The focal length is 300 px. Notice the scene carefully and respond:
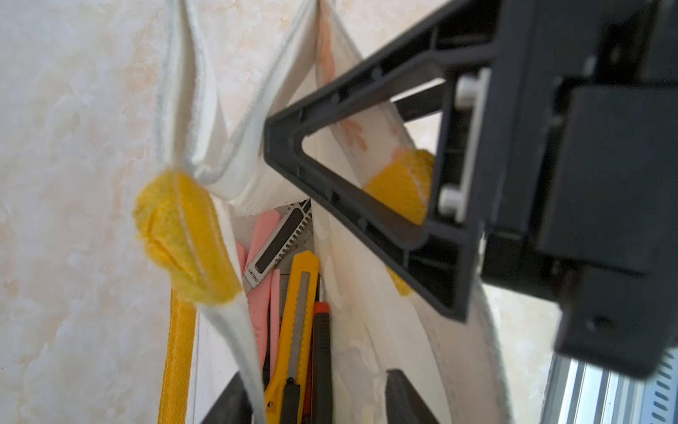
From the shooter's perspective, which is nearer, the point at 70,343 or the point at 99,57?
the point at 70,343

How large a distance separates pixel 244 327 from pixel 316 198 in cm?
4.3

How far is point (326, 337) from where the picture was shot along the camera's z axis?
0.257 meters

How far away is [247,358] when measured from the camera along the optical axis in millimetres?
82

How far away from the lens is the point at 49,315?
255mm

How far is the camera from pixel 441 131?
0.215 ft

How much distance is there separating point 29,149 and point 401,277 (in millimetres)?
381

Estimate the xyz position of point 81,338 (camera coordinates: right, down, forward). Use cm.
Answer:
(-23.2, 10.7, 25.6)

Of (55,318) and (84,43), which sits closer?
(55,318)

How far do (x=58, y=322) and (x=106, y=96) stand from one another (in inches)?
8.28

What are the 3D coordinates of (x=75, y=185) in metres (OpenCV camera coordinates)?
(-0.257, -0.025, 0.280)

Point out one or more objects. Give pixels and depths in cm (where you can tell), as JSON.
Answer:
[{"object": "yellow art knife", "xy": [298, 323], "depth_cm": 26.1}, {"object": "pouch", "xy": [361, 376]}]

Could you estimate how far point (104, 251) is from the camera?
273mm

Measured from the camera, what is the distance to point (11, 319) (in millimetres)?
249

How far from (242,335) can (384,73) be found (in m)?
0.076

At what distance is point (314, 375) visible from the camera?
24.8cm

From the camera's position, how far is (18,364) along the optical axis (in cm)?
24.3

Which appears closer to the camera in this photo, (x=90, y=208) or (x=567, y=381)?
(x=90, y=208)
